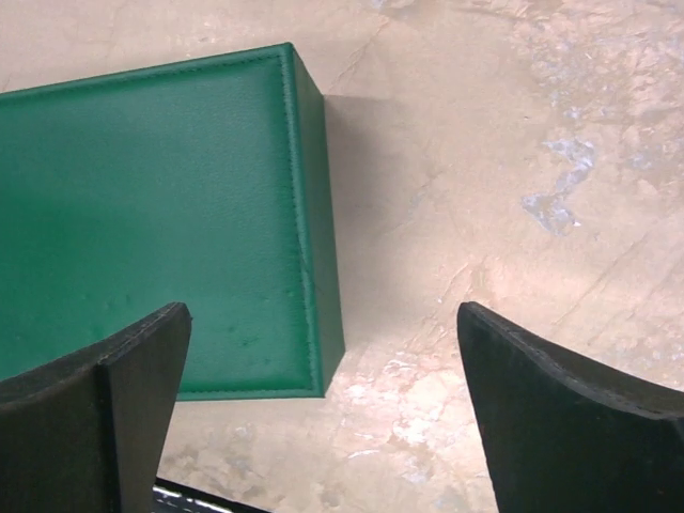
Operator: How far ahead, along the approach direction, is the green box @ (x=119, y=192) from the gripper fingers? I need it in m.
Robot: About 0.092 metres.
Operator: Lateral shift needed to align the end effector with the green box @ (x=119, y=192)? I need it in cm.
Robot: Roughly 10.3 centimetres to the left for the green box @ (x=119, y=192).
